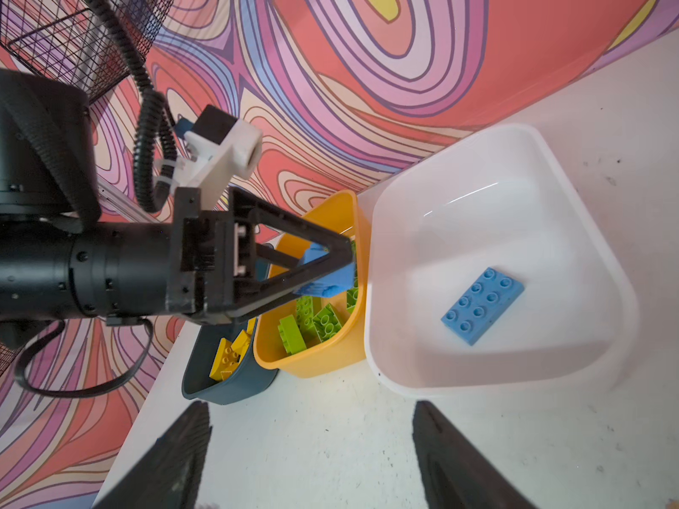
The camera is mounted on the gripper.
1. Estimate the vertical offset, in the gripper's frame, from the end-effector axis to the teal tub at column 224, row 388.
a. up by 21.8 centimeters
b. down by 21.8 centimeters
b. down by 21.8 centimeters
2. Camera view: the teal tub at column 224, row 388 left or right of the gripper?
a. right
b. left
b. left
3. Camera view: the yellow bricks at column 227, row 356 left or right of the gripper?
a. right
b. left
b. left
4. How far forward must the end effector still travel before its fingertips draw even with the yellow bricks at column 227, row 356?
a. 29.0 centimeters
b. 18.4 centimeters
a. 29.0 centimeters
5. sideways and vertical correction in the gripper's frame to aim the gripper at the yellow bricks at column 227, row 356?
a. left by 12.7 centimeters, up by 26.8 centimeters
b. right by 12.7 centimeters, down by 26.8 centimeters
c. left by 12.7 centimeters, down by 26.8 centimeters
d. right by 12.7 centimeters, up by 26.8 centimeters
c. left by 12.7 centimeters, down by 26.8 centimeters
